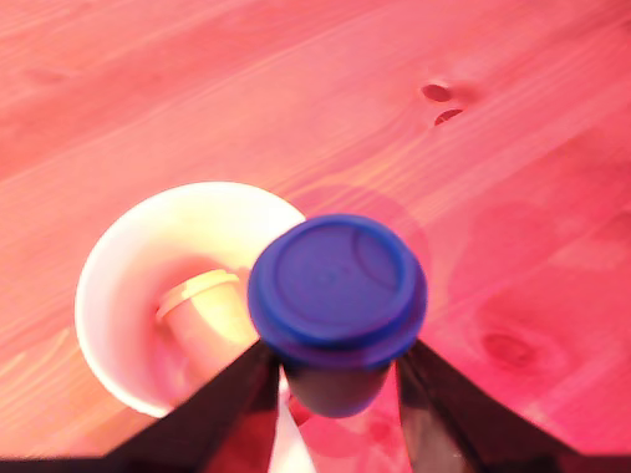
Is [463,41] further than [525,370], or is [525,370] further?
[463,41]

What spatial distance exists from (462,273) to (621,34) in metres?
0.193

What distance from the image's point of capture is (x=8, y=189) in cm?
28.2

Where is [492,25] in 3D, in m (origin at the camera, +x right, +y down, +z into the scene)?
(0.106, -0.127, 0.340)

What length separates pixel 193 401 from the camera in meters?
0.098

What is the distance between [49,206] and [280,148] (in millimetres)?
119

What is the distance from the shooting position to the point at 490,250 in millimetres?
272

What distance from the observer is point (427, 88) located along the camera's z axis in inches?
12.49

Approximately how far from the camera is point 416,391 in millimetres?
107

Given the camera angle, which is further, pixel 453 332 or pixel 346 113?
pixel 346 113

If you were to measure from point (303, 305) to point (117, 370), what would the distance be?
10.7 cm

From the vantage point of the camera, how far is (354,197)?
284mm

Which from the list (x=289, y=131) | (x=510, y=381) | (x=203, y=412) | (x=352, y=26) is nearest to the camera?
(x=203, y=412)

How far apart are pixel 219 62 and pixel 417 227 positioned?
14.9 cm

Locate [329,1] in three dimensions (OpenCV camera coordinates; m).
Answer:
(0.008, -0.146, 0.347)

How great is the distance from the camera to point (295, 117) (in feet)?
1.005

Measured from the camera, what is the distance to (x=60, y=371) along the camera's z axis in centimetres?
24.3

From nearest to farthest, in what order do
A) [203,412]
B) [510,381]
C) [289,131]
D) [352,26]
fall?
1. [203,412]
2. [510,381]
3. [289,131]
4. [352,26]

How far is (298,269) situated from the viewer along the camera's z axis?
99 mm

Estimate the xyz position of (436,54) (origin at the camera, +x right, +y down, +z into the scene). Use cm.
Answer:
(7.0, -10.7, 32.9)

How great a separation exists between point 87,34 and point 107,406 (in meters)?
0.218

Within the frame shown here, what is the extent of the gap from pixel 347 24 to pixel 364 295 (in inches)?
11.03

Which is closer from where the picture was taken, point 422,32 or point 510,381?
point 510,381
